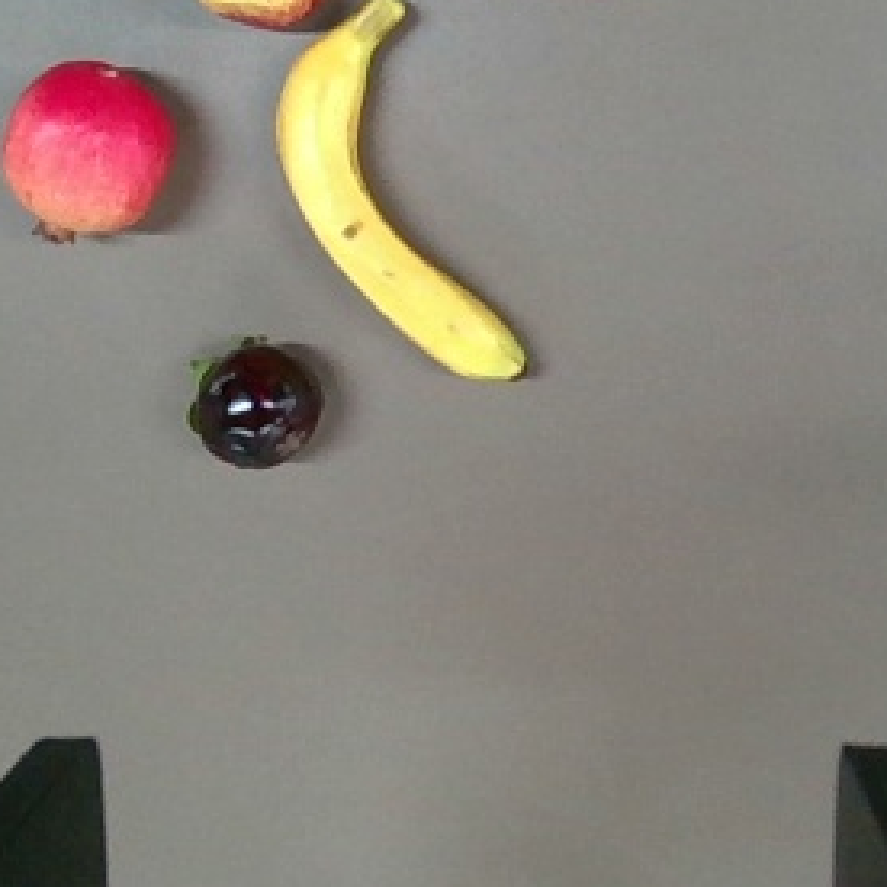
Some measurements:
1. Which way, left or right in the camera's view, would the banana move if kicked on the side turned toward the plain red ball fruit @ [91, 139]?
right
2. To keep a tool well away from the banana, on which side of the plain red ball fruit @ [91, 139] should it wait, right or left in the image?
left
